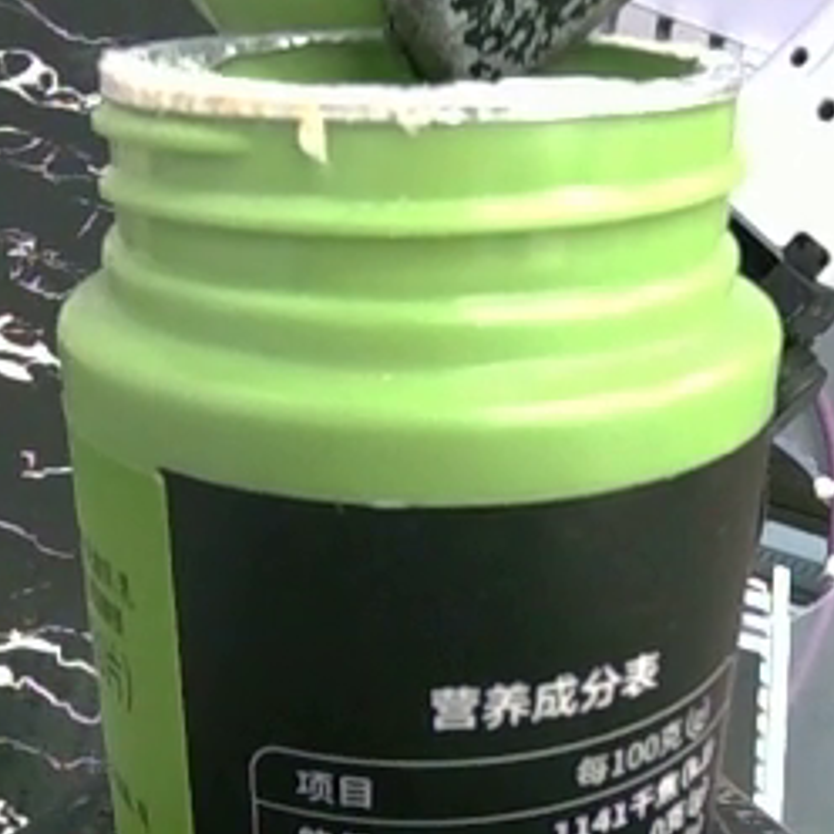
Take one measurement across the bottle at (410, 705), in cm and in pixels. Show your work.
Actual size ≈ 4.6 cm
Endpoints: (102, 692), (720, 720)
Apparent size = √((720 − 102)² + (720 − 692)²) = 619 px
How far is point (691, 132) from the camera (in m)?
0.078
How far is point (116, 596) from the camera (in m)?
0.092
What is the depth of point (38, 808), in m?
0.407
